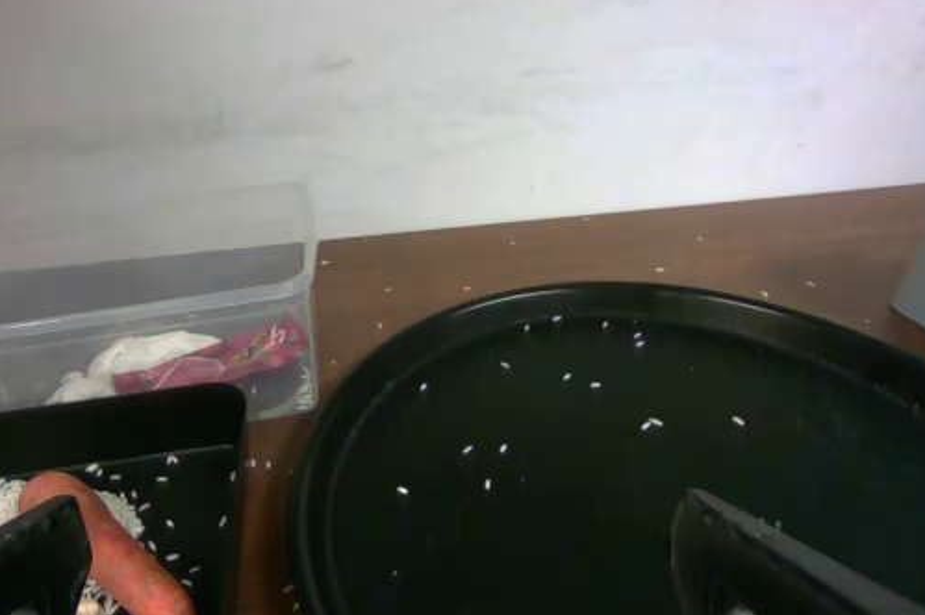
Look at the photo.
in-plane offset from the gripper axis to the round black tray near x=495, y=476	6.0 centimeters to the right and 14.6 centimeters down
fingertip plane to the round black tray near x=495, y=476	17.6 centimeters
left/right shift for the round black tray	6.0 centimeters to the right
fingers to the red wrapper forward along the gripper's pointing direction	23.4 centimeters
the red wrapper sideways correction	7.1 centimeters to the left
